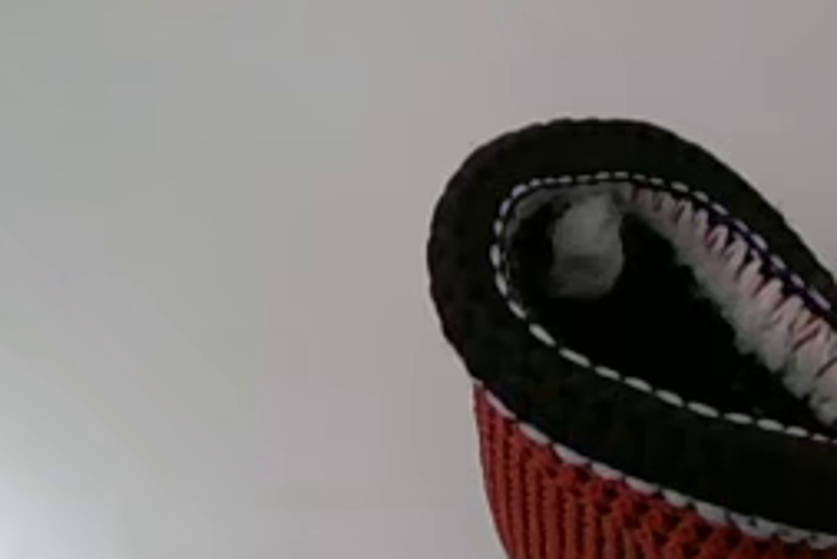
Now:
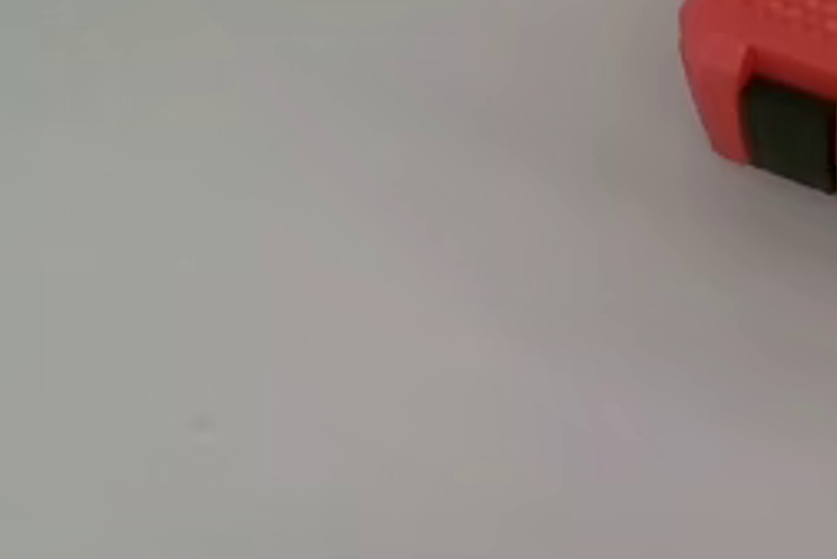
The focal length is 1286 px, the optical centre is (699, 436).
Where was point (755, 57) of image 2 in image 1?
out of view
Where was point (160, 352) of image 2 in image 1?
out of view
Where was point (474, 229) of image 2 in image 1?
out of view
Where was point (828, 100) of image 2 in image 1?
out of view
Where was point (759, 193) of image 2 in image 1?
out of view
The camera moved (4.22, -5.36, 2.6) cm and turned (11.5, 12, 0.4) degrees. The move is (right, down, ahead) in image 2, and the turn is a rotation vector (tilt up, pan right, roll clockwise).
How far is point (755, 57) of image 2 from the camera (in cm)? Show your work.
Match in image 1: out of view, so can't triangulate
Depth: about 37.8 cm
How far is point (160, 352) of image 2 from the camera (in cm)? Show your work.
Match in image 1: out of view, so can't triangulate
Depth: about 42.5 cm
